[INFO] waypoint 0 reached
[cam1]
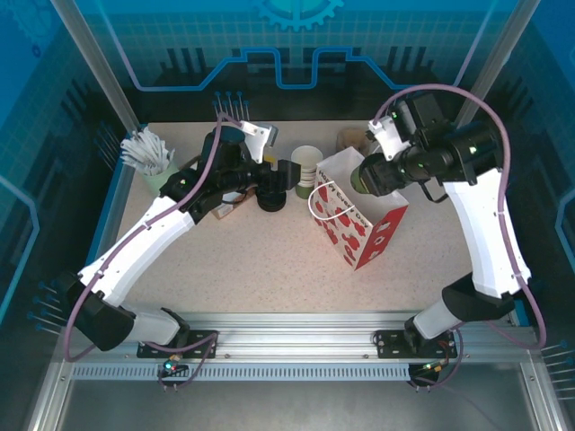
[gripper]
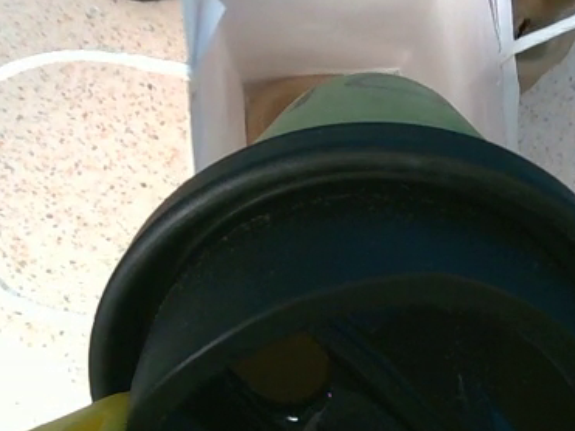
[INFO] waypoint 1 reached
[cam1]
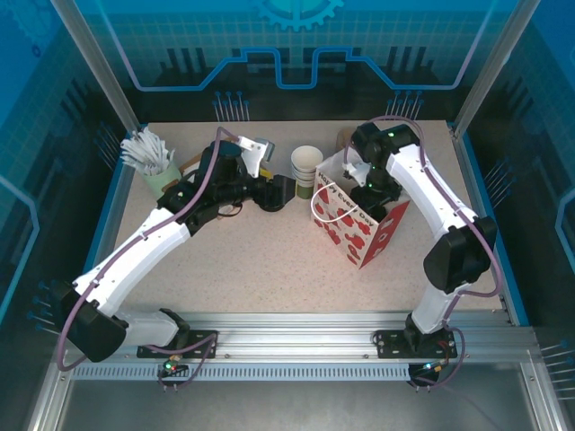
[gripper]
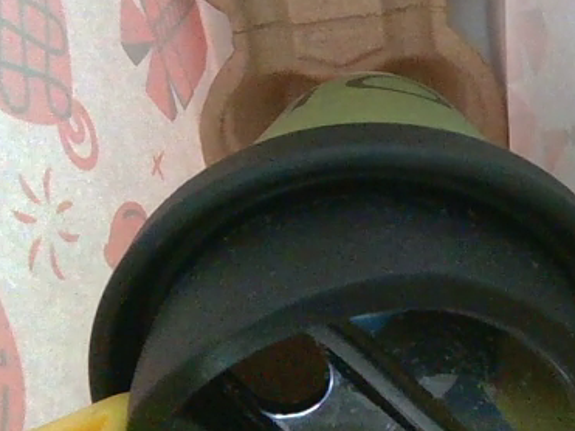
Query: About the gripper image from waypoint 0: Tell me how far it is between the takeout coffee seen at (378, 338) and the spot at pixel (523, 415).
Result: Straight line: 2.3 centimetres.
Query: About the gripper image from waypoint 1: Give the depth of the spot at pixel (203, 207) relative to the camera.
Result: Around 8.2 centimetres.
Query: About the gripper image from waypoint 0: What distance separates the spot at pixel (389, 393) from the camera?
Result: Close to 7.7 centimetres.
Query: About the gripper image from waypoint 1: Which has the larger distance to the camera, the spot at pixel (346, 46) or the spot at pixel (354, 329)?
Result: The spot at pixel (346, 46), it's more distant.
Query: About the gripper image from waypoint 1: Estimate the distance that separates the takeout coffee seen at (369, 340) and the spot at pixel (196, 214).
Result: Looks like 2.8 centimetres.
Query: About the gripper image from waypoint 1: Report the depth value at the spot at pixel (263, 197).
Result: Its depth is about 8.1 centimetres.
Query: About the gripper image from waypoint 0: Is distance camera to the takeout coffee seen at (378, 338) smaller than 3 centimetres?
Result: No
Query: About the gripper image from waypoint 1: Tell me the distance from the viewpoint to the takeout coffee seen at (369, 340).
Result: Its depth is about 7.4 centimetres.
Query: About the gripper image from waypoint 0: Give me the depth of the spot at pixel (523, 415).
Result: Roughly 7.8 centimetres.
